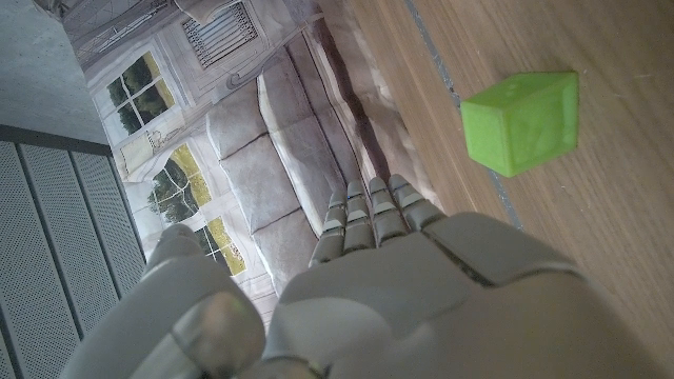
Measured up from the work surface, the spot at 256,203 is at 41 cm.
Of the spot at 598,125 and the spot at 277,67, the spot at 277,67 is higher.
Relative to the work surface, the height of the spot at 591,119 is 0 cm.
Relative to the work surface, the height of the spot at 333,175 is 21 cm.
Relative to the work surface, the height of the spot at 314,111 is 19 cm.
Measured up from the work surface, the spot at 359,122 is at 10 cm.
